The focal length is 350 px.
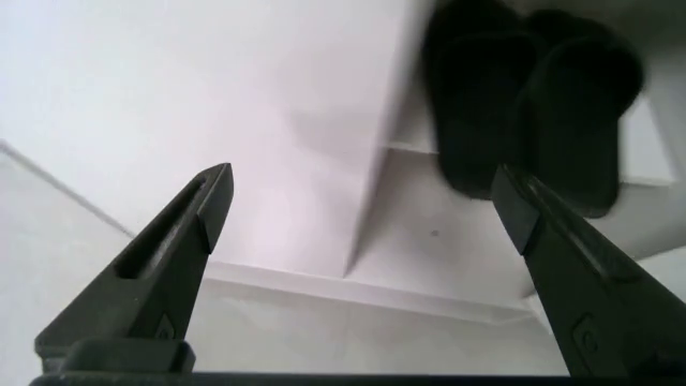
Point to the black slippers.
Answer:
(525, 97)

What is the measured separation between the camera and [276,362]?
1.601 ft

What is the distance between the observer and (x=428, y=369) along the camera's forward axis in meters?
0.492

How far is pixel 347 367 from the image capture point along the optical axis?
49.0 centimetres
